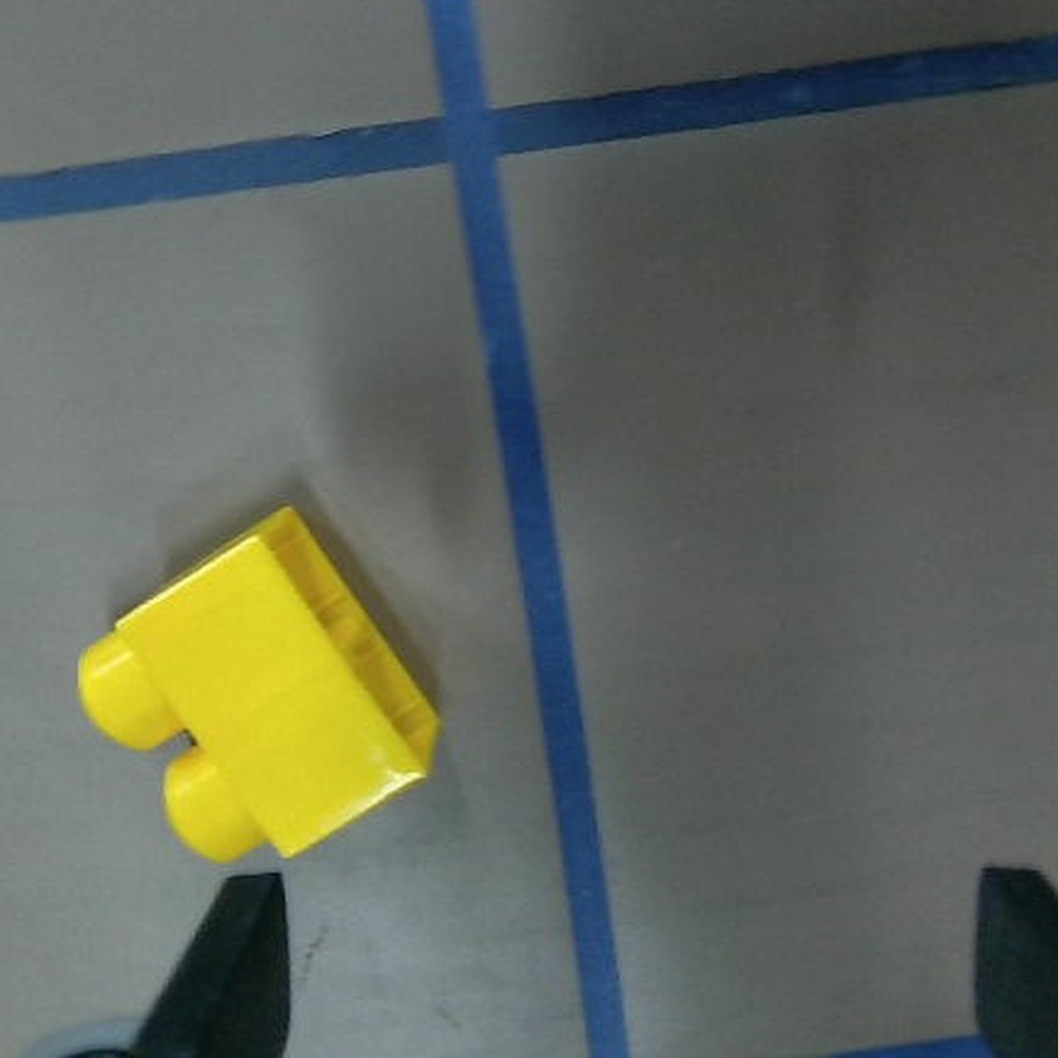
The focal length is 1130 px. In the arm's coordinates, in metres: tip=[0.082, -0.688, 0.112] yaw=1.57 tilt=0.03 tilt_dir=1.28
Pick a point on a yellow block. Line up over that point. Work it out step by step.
Yellow block: pixel (264, 705)
Spot straight below the gripper: (592, 662)
Error right in the picture ~ -0.071 m
Error up in the picture ~ 0.002 m
Picture right, in the arm's axes = (cos(yaw), sin(yaw)) = (cos(1.57), sin(1.57)) = (0.001, 1.000)
Picture up, in the arm's axes = (-sin(yaw), cos(yaw)) = (-1.000, 0.001)
Move = error right * picture right + error up * picture up = -0.071 * (0.001, 1.000) + 0.002 * (-1.000, 0.001) = (-0.002, -0.071) m
Goal = tip + move = (0.082, -0.688) + (-0.002, -0.071) = (0.080, -0.759) m
Distance to move = sqrt((-0.002)**2 + (-0.071)**2) = 0.071 m
Already lined up (within 0.02 m)? 0.071 >= 0.02, so no
